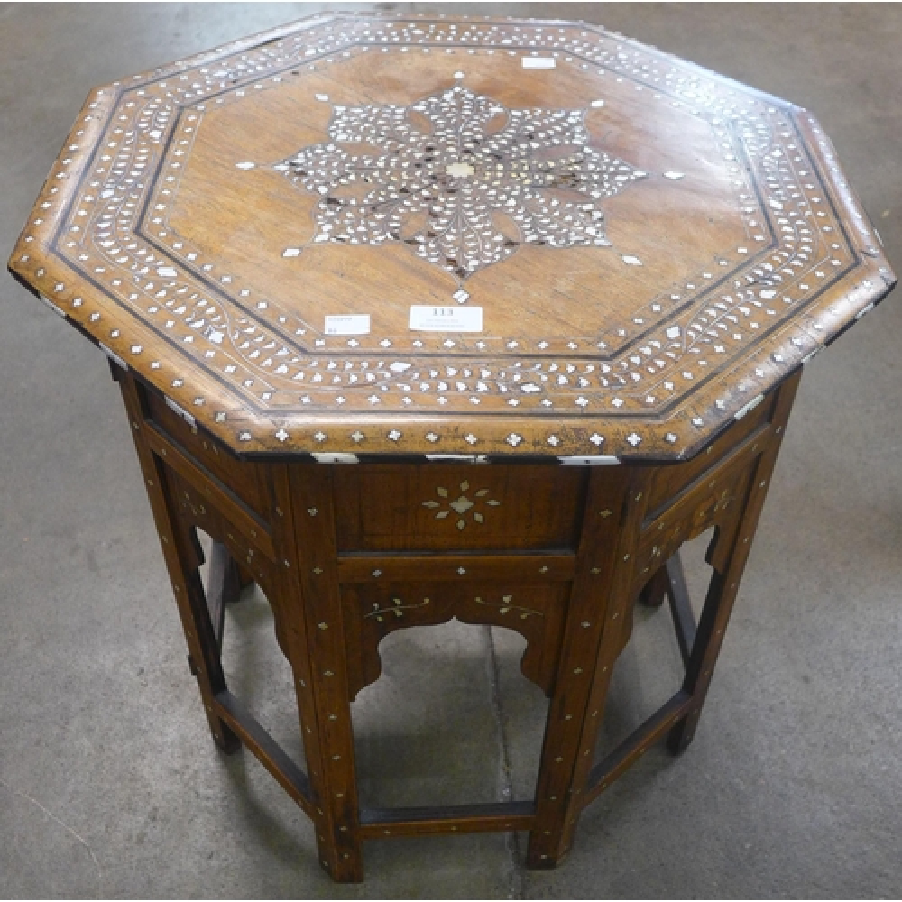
the inlaid table top located at (450, 244) vs the white paper label located at (446, 318) bigger:
The inlaid table top
line length the inlaid table top located at (450, 244) to the table leg located at (322, 661):
336 mm
the table leg located at (322, 661) grasp width:
42 mm
measured depth of the inlaid table top located at (450, 244):
1138 mm
